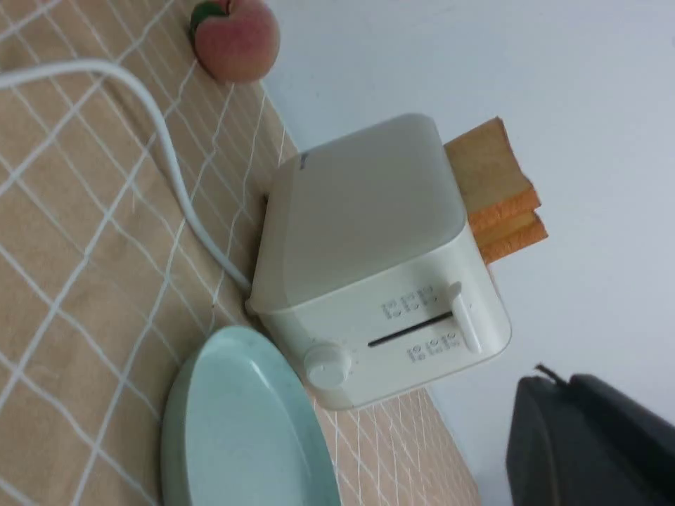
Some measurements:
**Question:** Is the bread machine at (373, 261) further back in the scene than the spot at (560, 58)?
**Answer:** No.

**Question:** Report the depth value at the spot at (457, 34).
**Answer:** In camera coordinates, the spot at (457, 34) has a depth of 0.721m.

**Question:** Depth order question: does the spot at (135, 318) come after the spot at (603, 292) going away from the camera?
**Answer:** No.

**Question:** Who's closer to the camera, the spot at (264, 109) or the spot at (466, 244)?
**Answer:** Measured from the camera, the closer of the spot at (264, 109) and the spot at (466, 244) is the spot at (466, 244).

**Question:** Please report the distance between the lens and the spot at (306, 360).
**Answer:** The spot at (306, 360) has a depth from the camera of 0.428m.

